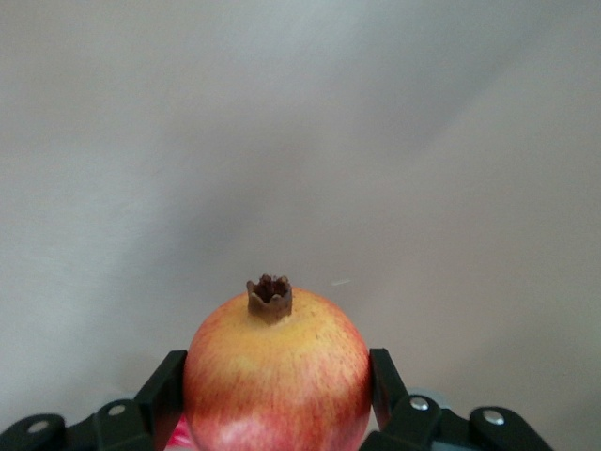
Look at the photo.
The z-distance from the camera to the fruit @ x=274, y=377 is 12.3 cm.
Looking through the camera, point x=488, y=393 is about 46.9 cm away.
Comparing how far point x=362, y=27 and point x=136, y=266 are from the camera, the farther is point x=136, y=266.
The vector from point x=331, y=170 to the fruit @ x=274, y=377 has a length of 25.0 cm.
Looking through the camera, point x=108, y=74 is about 30.3 cm away.
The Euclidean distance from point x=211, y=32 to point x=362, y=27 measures 12.6 cm.
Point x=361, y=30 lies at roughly 30.4 cm from the camera.
